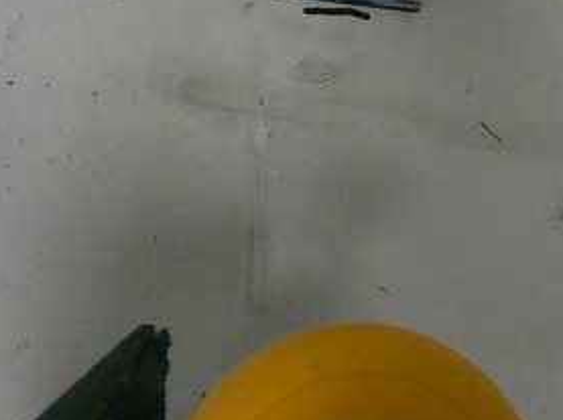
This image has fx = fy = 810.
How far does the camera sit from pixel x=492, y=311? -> 6.3 in
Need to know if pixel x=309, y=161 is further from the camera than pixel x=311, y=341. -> yes
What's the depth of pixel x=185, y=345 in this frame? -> 6.1 in
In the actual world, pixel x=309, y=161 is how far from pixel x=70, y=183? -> 1.8 in
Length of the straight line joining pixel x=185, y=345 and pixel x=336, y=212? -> 1.5 in
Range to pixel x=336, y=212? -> 6.5 in
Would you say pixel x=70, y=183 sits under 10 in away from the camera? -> yes
